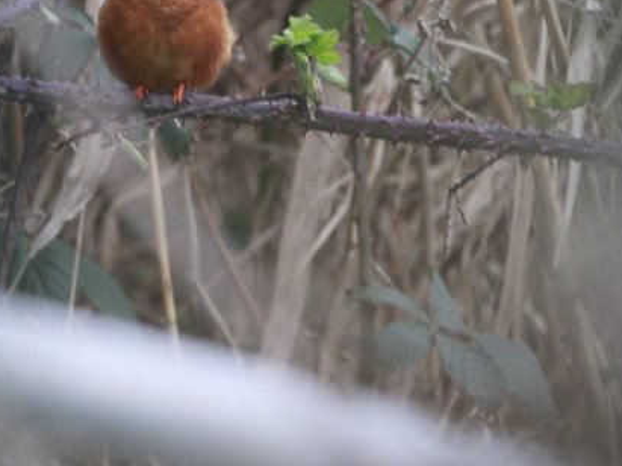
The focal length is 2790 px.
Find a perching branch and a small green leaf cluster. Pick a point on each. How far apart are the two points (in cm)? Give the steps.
Perching branch: pixel (279, 114), depth ≈ 129.0 cm
Small green leaf cluster: pixel (460, 351), depth ≈ 141.8 cm
Offset in the image plane ≈ 15.8 cm
Depth offset = 141.8 − 129.0 = 12.8 cm
Straight-line distance = √(offset in the image plane² + depth offset²) = √(15.8² + 12.8²) = 20.3 cm
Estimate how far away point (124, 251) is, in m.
1.751
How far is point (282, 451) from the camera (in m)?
0.629
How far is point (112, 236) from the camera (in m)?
1.719
